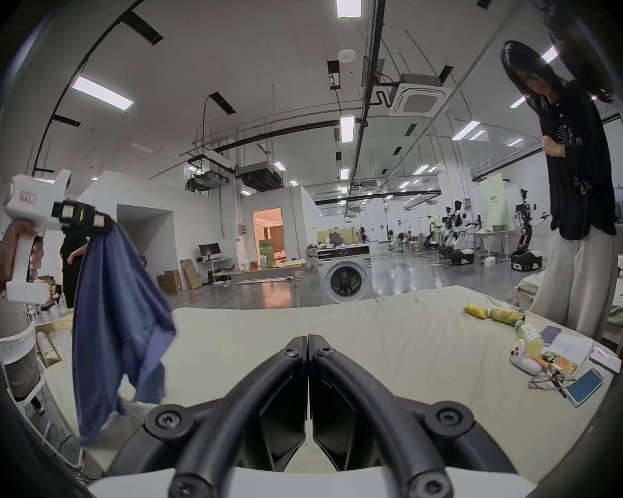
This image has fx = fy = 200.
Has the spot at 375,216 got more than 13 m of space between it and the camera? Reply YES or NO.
NO
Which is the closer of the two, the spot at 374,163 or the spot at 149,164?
Of the spot at 374,163 and the spot at 149,164, nearest the camera position is the spot at 149,164.
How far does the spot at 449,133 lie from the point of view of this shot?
The spot at 449,133 appears at a camera distance of 5.50 m.
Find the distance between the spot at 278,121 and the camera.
From the lens, the spot at 278,121 is about 5.39 m away.
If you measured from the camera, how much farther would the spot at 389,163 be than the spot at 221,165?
From the viewpoint, the spot at 389,163 is farther than the spot at 221,165 by approximately 3.44 m.
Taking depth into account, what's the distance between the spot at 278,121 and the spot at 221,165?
From the spot at 278,121 to the spot at 221,165 it is 2.26 m.
